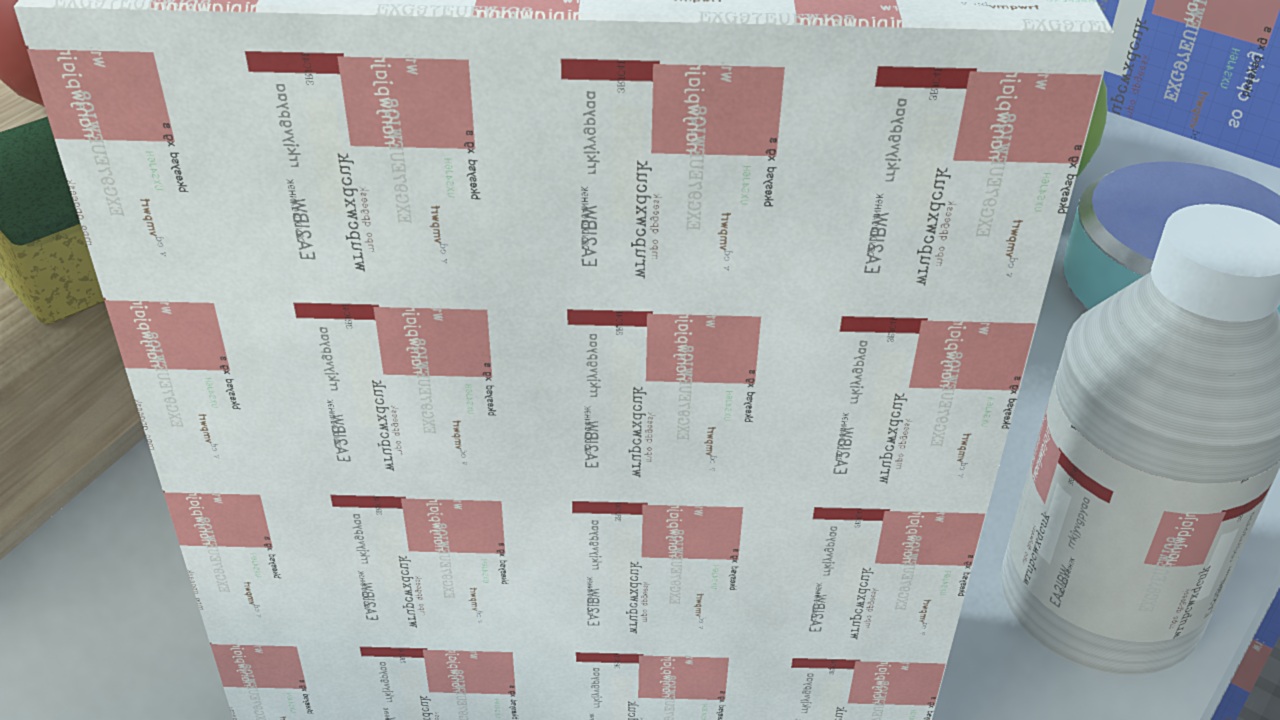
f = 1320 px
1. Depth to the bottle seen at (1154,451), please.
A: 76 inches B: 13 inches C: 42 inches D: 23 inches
B: 13 inches
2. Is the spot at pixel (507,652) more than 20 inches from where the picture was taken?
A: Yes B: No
B: No
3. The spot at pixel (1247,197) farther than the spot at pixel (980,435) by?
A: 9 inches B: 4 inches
A: 9 inches
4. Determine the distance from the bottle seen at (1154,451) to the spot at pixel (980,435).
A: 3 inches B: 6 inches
A: 3 inches
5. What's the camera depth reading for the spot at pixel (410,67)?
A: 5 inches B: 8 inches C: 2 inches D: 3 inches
B: 8 inches
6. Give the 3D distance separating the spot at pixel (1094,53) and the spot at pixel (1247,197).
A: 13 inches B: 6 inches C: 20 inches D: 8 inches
A: 13 inches
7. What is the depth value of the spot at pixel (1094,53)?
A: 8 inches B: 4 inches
A: 8 inches
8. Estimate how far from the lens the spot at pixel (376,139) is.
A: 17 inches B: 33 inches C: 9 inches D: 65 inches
C: 9 inches
